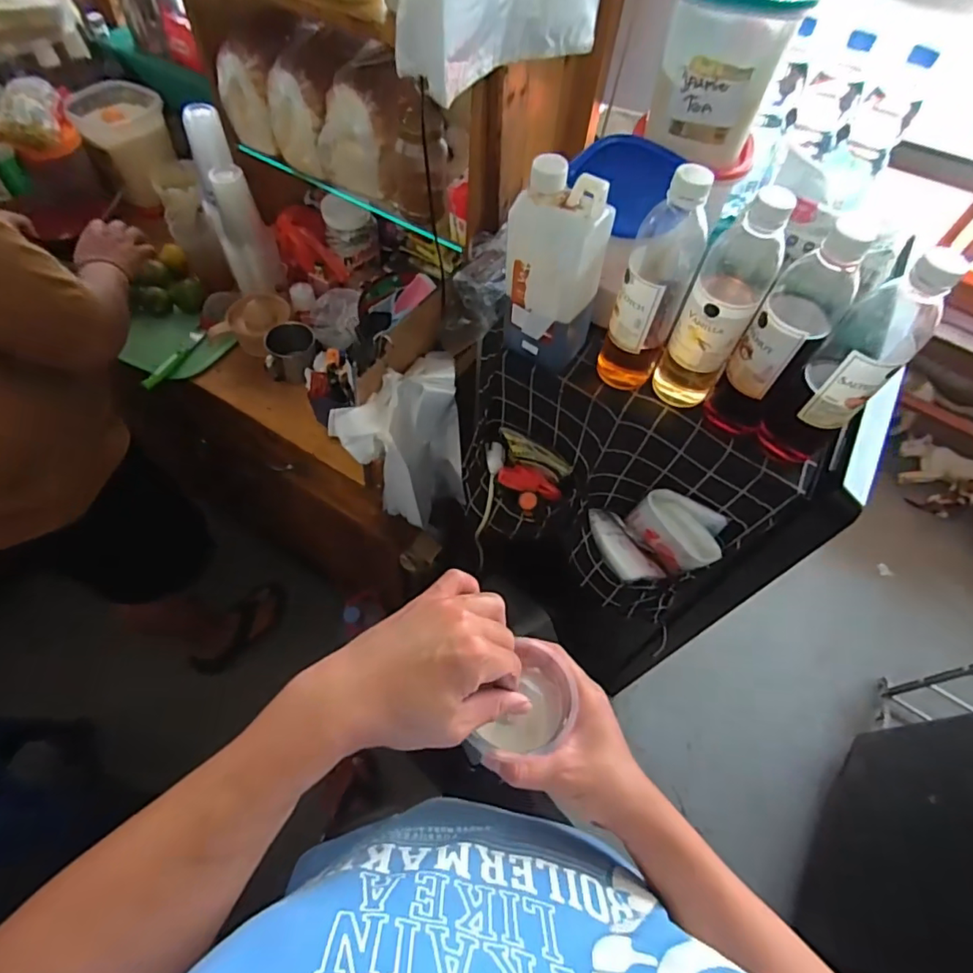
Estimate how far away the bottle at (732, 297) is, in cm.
54.5
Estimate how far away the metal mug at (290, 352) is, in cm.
93.4
